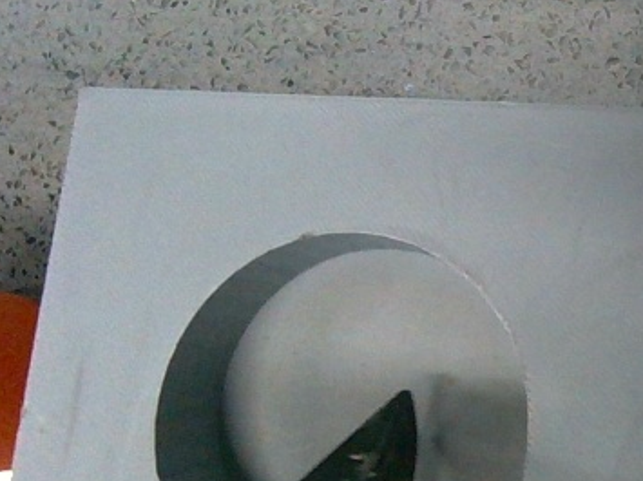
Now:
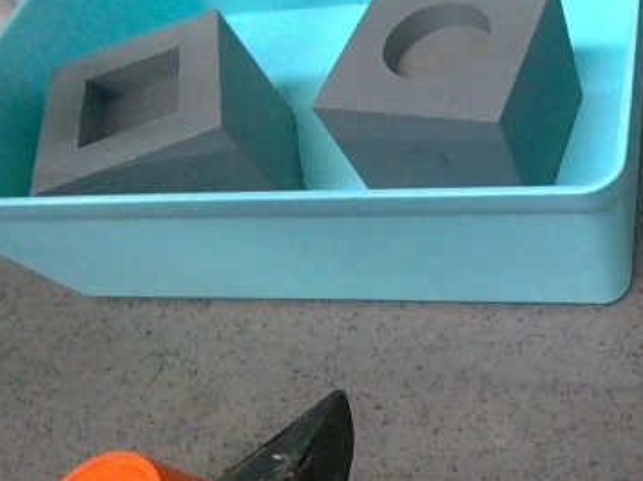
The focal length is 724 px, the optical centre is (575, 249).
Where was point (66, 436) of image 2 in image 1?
out of view
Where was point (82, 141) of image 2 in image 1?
out of view
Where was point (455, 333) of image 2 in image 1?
[354, 23]
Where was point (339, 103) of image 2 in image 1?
out of view
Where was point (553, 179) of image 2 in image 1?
out of view
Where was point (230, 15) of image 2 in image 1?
out of view
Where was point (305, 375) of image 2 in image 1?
[89, 82]
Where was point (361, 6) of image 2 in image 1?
out of view
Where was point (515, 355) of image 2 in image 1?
[460, 70]
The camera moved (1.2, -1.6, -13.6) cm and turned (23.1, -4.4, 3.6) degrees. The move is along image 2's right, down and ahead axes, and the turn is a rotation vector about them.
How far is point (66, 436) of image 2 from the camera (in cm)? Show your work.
In image 1: out of view, so can't triangulate
Estimated depth ≈ 34.1 cm
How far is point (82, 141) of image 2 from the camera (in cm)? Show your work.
In image 1: out of view, so can't triangulate
Estimated depth ≈ 32.8 cm
